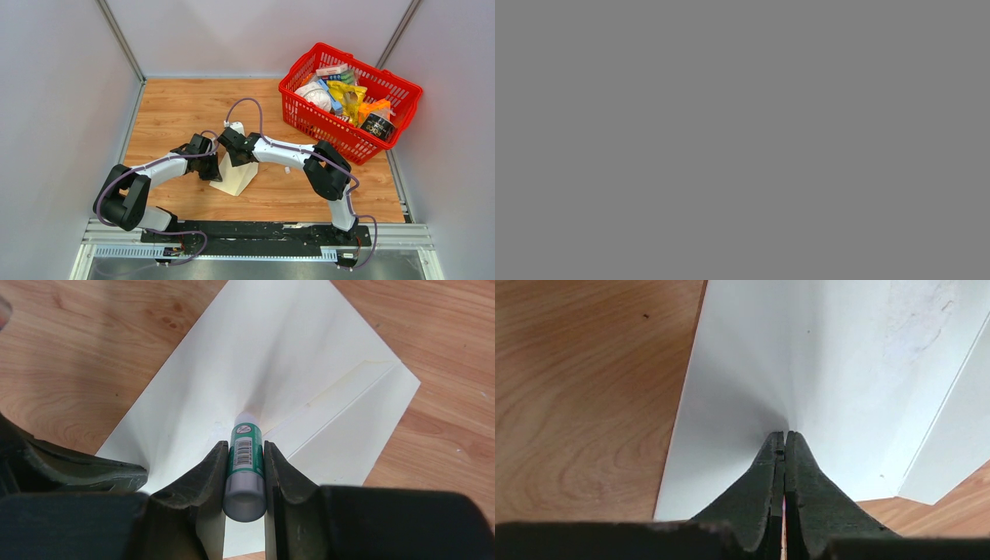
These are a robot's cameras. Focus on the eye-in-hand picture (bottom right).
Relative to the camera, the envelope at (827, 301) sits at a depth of five inches.
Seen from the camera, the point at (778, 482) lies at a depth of four inches.
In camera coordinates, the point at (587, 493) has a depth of five inches.
